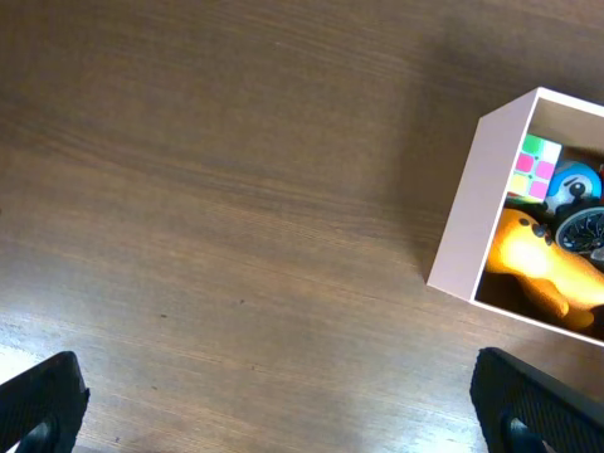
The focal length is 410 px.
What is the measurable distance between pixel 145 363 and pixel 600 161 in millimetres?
530

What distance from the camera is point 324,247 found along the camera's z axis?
43.6 centimetres

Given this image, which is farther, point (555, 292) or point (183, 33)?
point (183, 33)

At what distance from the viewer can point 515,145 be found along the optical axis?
0.344 m

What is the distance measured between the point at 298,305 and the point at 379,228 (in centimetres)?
11.8

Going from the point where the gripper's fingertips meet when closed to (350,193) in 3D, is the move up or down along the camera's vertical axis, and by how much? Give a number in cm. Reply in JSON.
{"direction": "up", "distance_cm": 6.9}

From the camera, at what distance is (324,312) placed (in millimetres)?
436

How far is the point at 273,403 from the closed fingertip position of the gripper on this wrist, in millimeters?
373

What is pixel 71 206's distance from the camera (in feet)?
1.396

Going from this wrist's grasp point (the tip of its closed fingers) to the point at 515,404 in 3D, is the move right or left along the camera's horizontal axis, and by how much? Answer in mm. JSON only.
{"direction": "right", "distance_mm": 47}

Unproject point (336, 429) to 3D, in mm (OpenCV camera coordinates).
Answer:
(36, 217, 436)

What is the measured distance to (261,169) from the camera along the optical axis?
1.424 feet

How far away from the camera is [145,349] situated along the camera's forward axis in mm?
428

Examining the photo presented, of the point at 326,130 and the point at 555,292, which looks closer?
the point at 555,292

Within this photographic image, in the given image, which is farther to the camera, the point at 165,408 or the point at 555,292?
the point at 165,408

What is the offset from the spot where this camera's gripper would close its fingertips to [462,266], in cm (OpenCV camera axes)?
(14.8, 0.1, 27.6)

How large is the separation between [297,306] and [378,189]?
151 mm

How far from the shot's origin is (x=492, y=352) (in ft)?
0.299

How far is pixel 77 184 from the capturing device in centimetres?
42.6

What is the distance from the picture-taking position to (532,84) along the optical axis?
1.464 ft

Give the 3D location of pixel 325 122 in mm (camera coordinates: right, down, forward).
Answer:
(24, -110, 437)

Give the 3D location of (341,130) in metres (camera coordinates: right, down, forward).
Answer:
(0.042, -0.102, 0.438)

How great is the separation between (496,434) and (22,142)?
49.9 cm

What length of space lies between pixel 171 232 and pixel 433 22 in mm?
359

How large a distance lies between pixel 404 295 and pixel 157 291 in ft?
0.862
